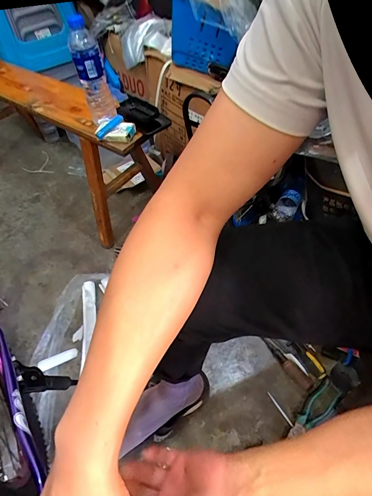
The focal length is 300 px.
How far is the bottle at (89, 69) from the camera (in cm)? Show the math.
Edge pixels: (74, 14), (105, 121)
Actual size ≈ 26.2 cm
Apparent size = √((105 − 74)² + (121 − 14)²) = 111 px
Distance = focal length × actual size ÷ apparent size = 300 × 26.2 ÷ 111 = 70.8 cm
